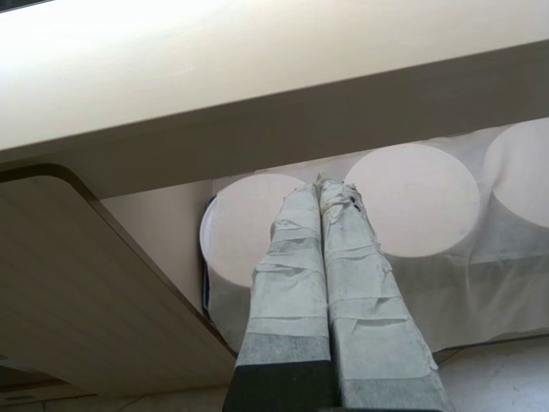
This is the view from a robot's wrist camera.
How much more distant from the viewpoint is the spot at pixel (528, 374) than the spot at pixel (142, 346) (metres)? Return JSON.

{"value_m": 0.164}

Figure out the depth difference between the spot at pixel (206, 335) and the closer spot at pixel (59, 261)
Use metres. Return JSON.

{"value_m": 0.243}

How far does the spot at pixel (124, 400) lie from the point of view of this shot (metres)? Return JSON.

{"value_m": 1.145}

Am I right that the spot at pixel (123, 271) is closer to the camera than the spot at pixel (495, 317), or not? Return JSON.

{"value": true}

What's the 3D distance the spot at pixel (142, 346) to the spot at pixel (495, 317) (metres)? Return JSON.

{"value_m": 0.690}

